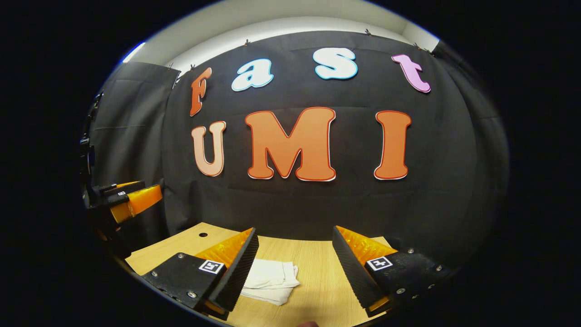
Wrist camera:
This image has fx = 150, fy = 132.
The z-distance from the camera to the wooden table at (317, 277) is 397 millimeters.
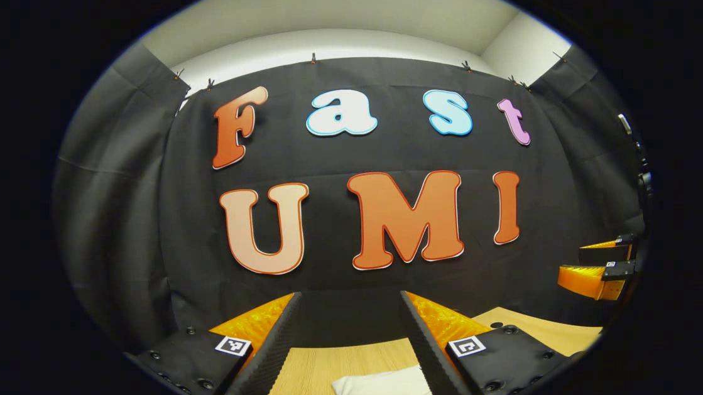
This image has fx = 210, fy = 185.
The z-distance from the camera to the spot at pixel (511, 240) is 553 millimeters.
